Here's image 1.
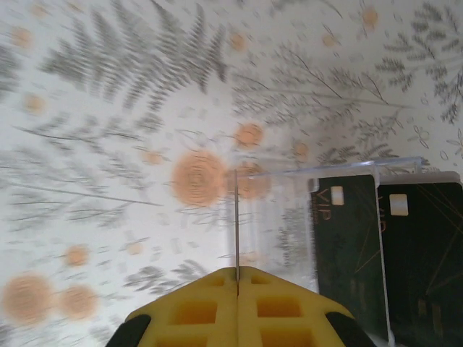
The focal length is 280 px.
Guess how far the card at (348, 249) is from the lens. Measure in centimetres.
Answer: 16.0
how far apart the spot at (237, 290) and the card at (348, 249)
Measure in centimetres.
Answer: 10.8
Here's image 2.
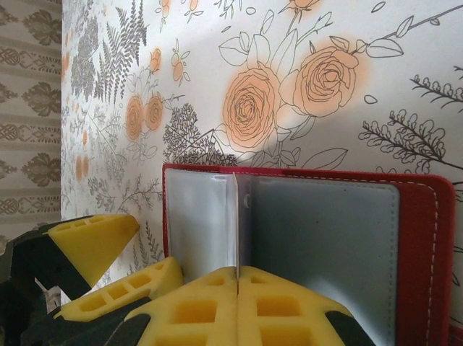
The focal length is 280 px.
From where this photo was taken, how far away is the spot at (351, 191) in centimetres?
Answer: 9.1
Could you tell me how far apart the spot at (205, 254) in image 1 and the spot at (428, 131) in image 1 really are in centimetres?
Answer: 21.7
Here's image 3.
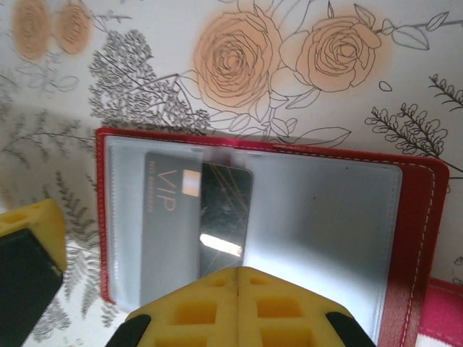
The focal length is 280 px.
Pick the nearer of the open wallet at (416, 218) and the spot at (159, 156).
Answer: open wallet at (416, 218)
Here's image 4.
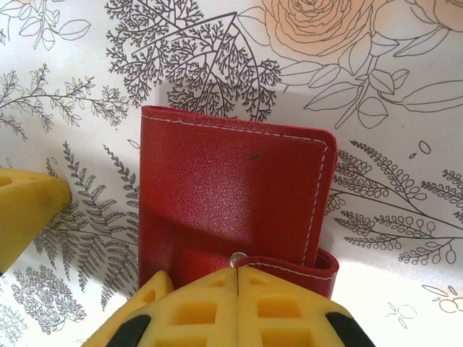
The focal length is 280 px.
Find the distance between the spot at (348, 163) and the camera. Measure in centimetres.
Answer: 9.7
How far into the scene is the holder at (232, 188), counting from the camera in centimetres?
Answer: 9.6
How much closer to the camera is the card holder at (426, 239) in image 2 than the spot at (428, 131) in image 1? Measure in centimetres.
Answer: 16.4
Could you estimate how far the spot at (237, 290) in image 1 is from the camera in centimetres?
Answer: 7.4
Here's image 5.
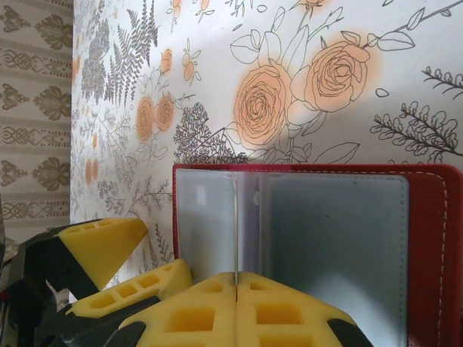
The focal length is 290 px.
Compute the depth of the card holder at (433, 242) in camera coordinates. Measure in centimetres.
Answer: 7.8
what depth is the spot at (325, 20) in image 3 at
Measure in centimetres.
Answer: 10.1
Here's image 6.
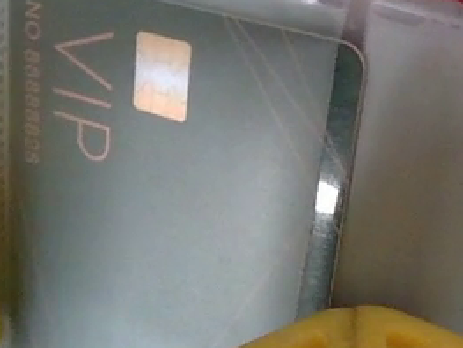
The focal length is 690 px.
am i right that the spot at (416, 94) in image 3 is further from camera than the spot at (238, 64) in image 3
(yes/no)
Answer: No
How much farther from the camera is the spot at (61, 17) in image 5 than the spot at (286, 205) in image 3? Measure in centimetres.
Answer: 47.5
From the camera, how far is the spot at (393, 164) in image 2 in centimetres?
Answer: 8.8
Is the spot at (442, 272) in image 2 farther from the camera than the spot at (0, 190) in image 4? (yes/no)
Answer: No
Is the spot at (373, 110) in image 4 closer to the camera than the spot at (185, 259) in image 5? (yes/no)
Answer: Yes
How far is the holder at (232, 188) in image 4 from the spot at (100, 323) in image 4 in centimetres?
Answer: 14.4
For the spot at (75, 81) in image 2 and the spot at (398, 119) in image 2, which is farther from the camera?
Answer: spot at (75, 81) in image 2
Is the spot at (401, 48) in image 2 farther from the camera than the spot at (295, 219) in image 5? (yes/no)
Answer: No
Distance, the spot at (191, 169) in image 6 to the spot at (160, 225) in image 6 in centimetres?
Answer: 1.2
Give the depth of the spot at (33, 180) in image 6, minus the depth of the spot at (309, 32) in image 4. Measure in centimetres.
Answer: 2.8
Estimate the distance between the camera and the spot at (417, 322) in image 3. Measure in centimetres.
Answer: 9.8
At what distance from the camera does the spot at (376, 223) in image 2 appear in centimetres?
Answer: 8.5
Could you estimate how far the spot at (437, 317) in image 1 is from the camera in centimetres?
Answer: 12.9
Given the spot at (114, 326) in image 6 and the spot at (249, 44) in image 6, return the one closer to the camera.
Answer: spot at (249, 44) in image 6
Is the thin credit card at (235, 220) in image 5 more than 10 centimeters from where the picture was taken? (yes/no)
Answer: Yes
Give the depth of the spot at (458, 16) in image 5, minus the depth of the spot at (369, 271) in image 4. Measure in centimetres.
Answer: -2.2
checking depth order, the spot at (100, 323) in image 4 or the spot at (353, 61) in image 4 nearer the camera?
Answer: spot at (353, 61) in image 4
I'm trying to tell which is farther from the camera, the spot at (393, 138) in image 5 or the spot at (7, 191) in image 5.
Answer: spot at (7, 191) in image 5
